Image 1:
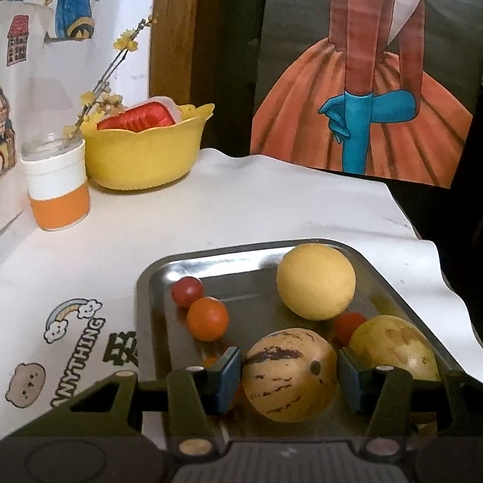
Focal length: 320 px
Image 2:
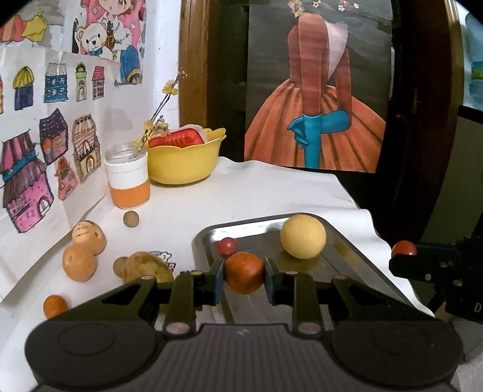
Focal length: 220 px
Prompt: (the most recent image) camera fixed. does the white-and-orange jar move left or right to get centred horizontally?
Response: right

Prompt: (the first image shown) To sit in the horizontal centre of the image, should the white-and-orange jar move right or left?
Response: right

